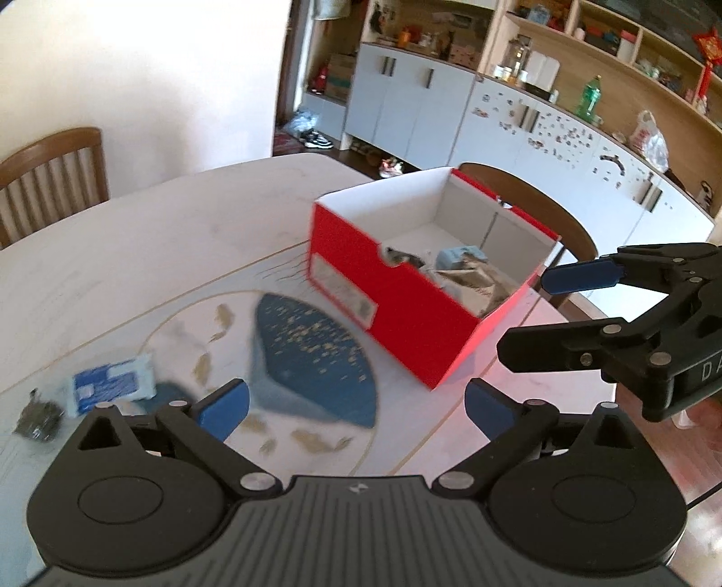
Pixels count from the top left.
Query: Which one is less deep in the scene, pixel (166, 230) or pixel (350, 47)?
Result: pixel (166, 230)
Query: Find the depth of pixel (272, 161). Use cm.
Result: 62.0cm
Query: depth from camera for pixel (207, 436)
Use cm.
Result: 7.4cm
